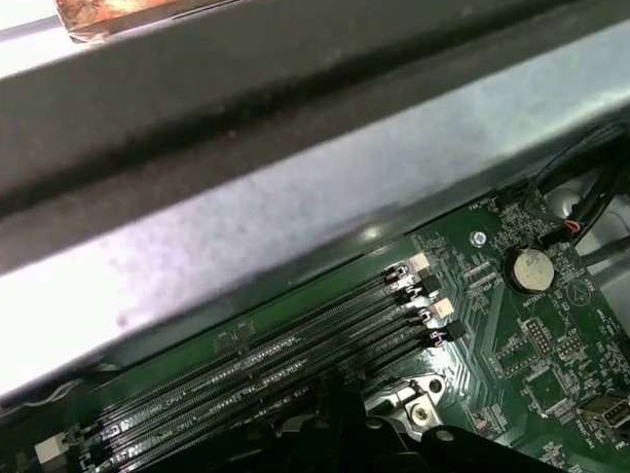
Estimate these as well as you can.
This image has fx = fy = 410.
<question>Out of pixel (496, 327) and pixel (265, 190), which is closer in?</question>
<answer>pixel (265, 190)</answer>
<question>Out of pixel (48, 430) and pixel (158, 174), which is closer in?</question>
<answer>pixel (158, 174)</answer>
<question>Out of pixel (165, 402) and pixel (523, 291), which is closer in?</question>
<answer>pixel (165, 402)</answer>
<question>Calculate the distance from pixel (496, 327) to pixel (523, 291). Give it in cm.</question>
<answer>2.1</answer>
